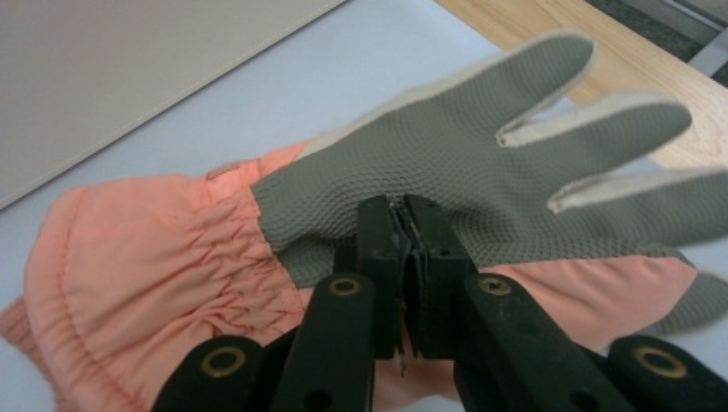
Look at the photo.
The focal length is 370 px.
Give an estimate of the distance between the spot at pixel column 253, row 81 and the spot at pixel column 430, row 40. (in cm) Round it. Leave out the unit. 10
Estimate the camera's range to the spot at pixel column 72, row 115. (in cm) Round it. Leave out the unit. 15
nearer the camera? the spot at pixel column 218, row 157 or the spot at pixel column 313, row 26 spot at pixel column 218, row 157
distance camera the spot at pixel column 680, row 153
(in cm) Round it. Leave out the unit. 20
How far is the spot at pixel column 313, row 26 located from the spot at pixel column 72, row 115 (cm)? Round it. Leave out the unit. 12
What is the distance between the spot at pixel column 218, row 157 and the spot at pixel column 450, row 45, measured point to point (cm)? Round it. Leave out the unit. 14
